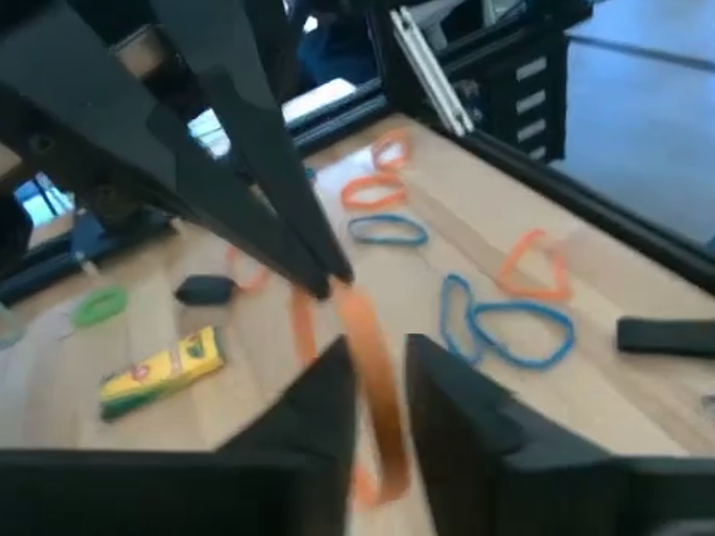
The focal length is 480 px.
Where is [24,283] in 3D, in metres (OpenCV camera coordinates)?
(-0.369, 0.017, 0.512)

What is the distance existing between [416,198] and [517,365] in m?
0.206

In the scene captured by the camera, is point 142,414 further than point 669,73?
No

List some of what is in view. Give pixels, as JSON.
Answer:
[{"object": "orange rubber band", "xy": [365, 371]}]

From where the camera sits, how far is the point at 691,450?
249mm

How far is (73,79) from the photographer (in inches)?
3.74

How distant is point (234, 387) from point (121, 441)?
0.296 feet

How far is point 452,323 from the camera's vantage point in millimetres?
344

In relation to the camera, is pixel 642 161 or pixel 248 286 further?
pixel 642 161

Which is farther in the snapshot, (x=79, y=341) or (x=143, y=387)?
(x=79, y=341)

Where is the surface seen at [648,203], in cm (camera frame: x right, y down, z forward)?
(86.9, -19.4, 147.9)

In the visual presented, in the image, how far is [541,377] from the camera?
0.298 metres

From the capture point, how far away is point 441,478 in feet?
0.259

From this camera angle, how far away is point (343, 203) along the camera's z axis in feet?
1.598

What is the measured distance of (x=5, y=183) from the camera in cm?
12.2

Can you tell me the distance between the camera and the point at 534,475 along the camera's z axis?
0.168 feet

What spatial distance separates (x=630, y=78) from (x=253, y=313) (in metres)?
2.204
